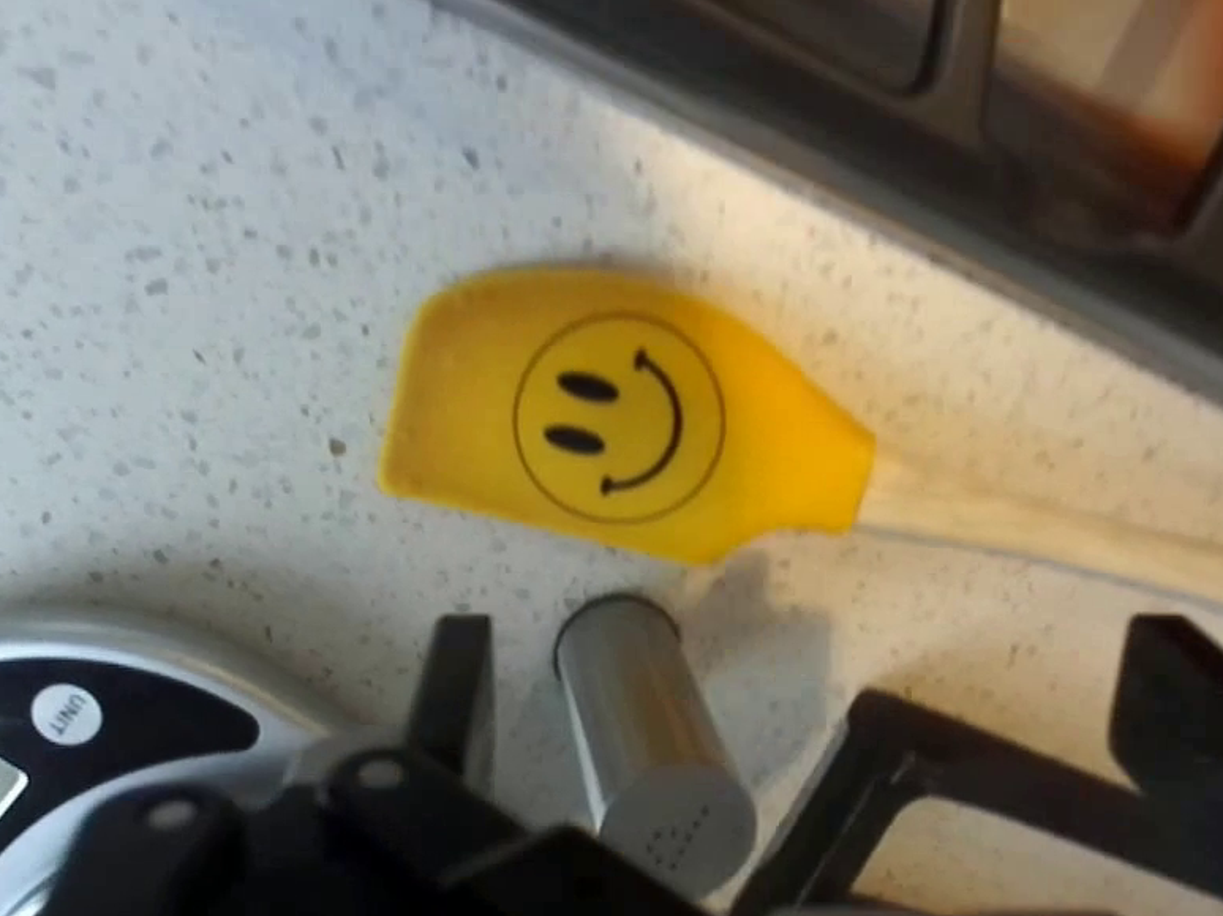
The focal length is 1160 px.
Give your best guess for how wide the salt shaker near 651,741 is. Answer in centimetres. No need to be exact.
I'd estimate 3 centimetres.

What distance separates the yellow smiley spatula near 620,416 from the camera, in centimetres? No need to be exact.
It's about 27 centimetres away.

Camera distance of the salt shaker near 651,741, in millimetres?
Estimated at 235 millimetres.

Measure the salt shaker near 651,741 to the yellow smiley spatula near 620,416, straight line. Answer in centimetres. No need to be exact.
I'd say 8 centimetres.

